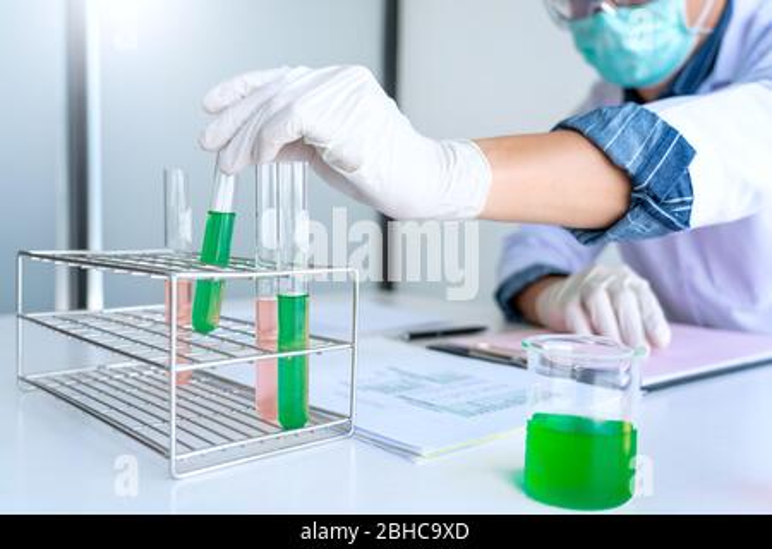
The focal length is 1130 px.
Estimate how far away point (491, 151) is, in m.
0.775
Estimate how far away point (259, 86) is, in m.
0.705
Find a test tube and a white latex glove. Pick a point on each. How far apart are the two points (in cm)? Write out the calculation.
Test tube: at (294, 294), depth ≈ 65.9 cm
White latex glove: at (345, 139), depth ≈ 68.1 cm
Gap in the image plane ≈ 9.7 cm
Depth gap = 68.1 - 65.9 = 2.2 cm
Straight-line distance = √(gap in the image plane² + depth gap²) = √(9.7² + 2.2²) = 9.9 cm
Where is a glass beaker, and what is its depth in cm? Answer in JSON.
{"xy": [582, 421], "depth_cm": 59.6}
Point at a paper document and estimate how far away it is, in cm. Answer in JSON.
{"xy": [428, 398], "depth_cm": 74.6}
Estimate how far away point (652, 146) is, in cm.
79.0
